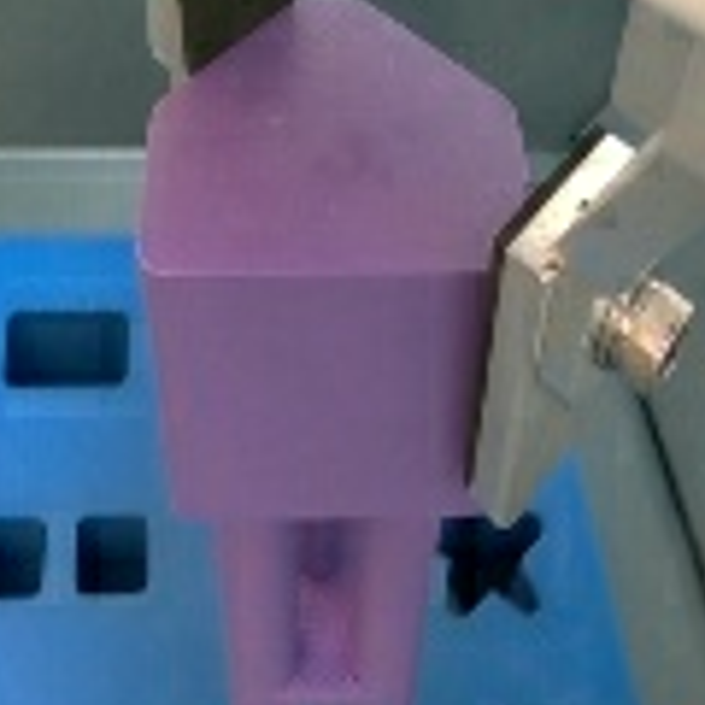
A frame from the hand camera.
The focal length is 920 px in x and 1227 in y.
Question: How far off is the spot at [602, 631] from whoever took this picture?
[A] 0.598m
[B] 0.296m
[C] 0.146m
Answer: [B] 0.296m

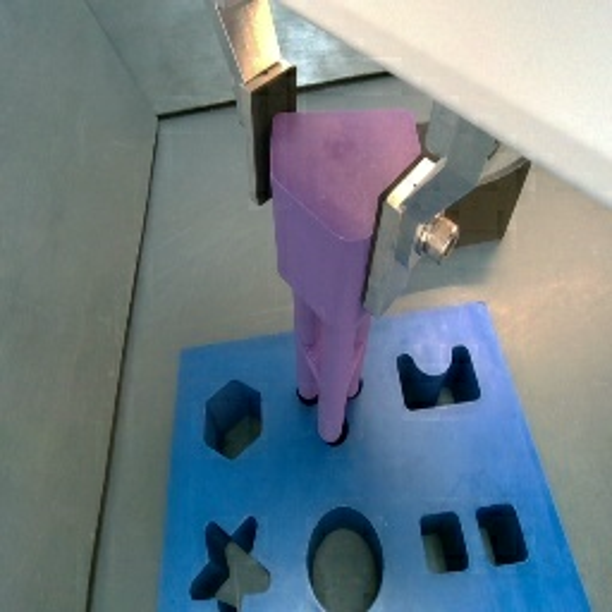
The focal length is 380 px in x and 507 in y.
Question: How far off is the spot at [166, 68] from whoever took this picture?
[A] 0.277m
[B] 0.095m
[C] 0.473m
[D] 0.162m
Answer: [C] 0.473m

